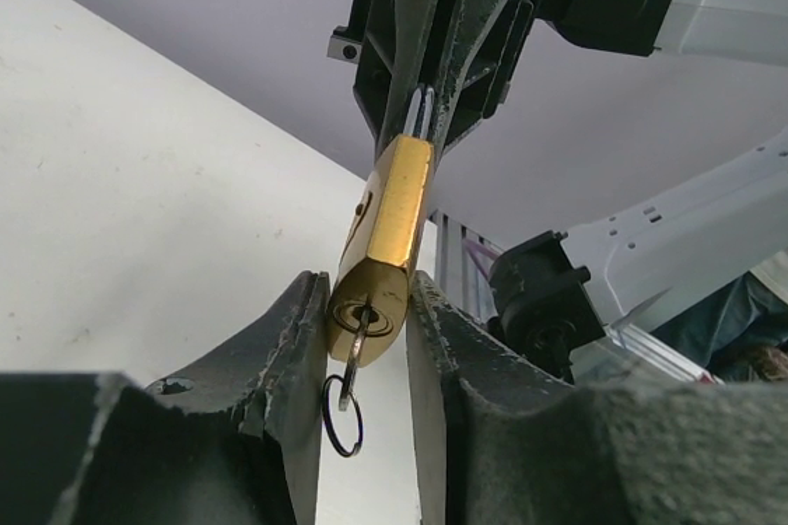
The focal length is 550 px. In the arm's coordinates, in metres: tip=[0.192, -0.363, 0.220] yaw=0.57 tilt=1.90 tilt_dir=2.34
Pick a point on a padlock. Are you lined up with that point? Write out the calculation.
Padlock: at (394, 213)
Going straight down, the gripper lands: below the picture
Gap right in the picture ≈ -0.011 m
Gap up in the picture ≈ -0.019 m, ignoring height (the point only appears above the landing spot because of the viewpoint)
Picture right, in the arm's axes = (cos(yaw), sin(yaw)) = (cos(0.57), sin(0.57)) = (0.842, 0.540)
Picture up, in the arm's axes = (-sin(yaw), cos(yaw)) = (-0.540, 0.842)
Move = gap right * picture right + gap up * picture up = -0.011 * (0.842, 0.540) + (-0.019) * (-0.540, 0.842) = (0.001, -0.022) m
New position = tip + move = (0.192, -0.363) + (0.001, -0.022) = (0.193, -0.385) m
Length of the move = sqrt(0.001^2 + (-0.022)^2) = 0.022 m
Lined up (within 0.02 m)? 0.022 >= 0.02, so no
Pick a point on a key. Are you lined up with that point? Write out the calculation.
Key: at (356, 345)
Going straight down, the gripper lands: below the picture
Gap right in the picture ≈ -0.003 m
Gap up in the picture ≈ -0.028 m, ignoring height (the point only appears above the landing spot because of the viewpoint)
Picture right, in the arm's axes = (cos(yaw), sin(yaw)) = (cos(0.57), sin(0.57)) = (0.842, 0.540)
Picture up, in the arm's axes = (-sin(yaw), cos(yaw)) = (-0.540, 0.842)
Move = gap right * picture right + gap up * picture up = -0.003 * (0.842, 0.540) + (-0.028) * (-0.540, 0.842) = (0.013, -0.025) m
New position = tip + move = (0.192, -0.363) + (0.013, -0.025) = (0.205, -0.388) m
Length of the move = sqrt(0.013^2 + (-0.025)^2) = 0.028 m
Lined up (within 0.02 m)? 0.028 >= 0.02, so no
